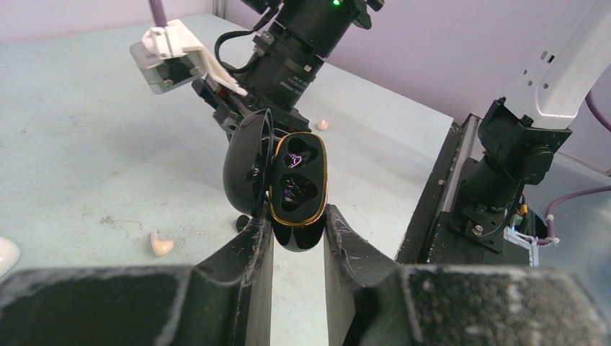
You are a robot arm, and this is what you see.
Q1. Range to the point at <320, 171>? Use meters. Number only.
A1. 0.126

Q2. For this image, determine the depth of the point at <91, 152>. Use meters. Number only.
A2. 0.376

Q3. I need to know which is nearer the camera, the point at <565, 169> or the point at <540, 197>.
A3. point at <540, 197>

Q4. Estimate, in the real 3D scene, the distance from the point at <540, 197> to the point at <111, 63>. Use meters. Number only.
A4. 0.770

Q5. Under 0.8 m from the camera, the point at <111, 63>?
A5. yes

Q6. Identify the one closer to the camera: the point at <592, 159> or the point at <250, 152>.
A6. point at <250, 152>

